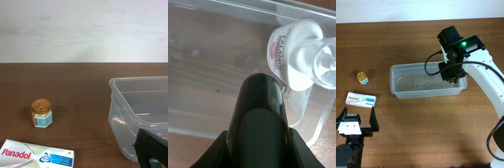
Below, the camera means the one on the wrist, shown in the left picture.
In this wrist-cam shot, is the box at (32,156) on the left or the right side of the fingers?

left

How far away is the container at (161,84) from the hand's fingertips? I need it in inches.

roughly 12.4 in

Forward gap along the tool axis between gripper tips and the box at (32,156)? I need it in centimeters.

roughly 9.1 cm

